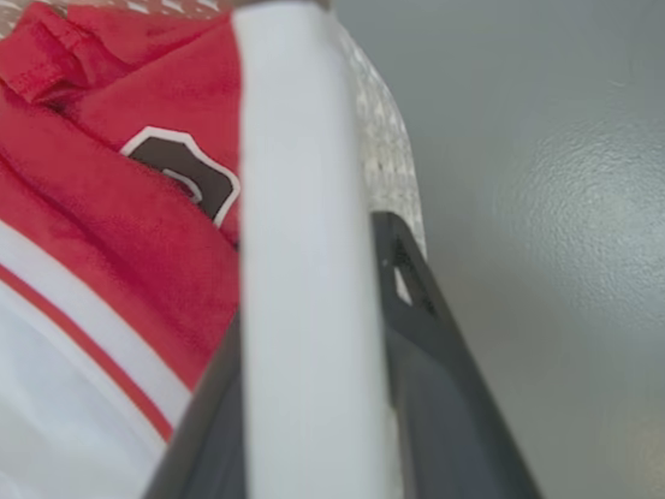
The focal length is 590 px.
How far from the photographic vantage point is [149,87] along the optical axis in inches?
6.46

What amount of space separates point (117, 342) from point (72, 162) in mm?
53

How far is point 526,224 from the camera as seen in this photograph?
0.220 meters

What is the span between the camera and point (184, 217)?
15.3 centimetres

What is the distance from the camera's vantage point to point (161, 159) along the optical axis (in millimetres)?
164

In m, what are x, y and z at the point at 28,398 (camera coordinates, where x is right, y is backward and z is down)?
(-0.078, -0.153, 0.038)

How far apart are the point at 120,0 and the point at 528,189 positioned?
0.156 metres

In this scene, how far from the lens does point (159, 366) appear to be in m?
0.140

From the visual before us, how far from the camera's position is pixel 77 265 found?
147 millimetres

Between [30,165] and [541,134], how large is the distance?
6.74 inches

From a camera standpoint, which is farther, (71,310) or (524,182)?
(524,182)

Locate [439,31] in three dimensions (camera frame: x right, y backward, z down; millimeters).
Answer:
(41, -220, -84)

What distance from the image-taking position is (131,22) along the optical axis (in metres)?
0.175

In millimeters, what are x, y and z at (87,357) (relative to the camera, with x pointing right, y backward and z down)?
(-59, -145, 26)

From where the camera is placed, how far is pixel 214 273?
149 mm

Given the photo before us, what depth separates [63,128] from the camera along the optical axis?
0.163m

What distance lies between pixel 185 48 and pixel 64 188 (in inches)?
2.05

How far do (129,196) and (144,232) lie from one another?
11mm

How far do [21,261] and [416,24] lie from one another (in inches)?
6.33
